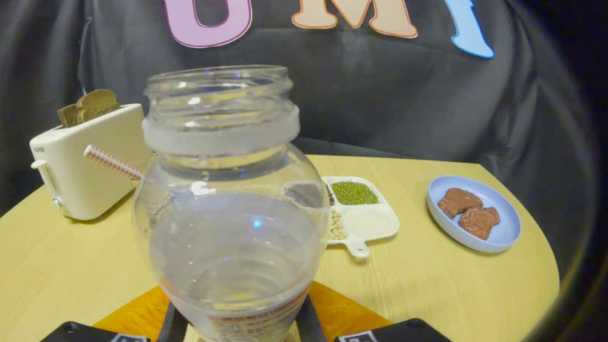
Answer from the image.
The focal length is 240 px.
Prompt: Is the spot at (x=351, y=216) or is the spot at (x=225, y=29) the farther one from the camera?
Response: The spot at (x=225, y=29)

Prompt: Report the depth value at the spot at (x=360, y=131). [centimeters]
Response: Roughly 66.6 cm

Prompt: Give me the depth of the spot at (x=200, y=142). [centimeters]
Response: Roughly 5.5 cm

